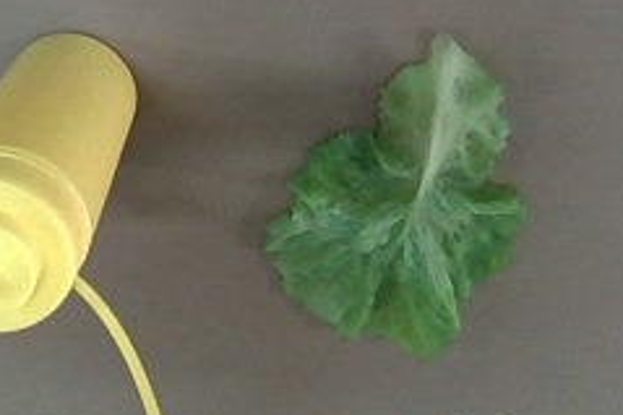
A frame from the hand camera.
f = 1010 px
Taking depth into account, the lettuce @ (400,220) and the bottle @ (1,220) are 22.6 centimeters apart.
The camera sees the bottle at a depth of 33.9 centimeters.
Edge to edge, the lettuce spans 11.2 centimeters.
